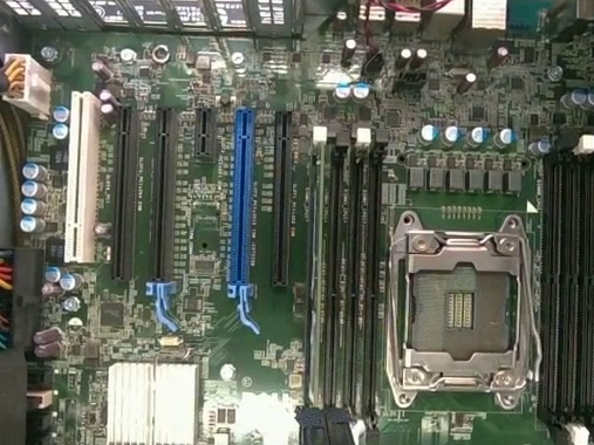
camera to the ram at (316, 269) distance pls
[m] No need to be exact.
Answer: Roughly 0.24 m.
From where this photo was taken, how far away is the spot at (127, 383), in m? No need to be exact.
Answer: Roughly 0.23 m.
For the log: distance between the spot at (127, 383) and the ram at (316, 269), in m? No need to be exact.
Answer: Roughly 0.11 m.
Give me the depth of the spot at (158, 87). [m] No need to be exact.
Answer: Roughly 0.25 m.
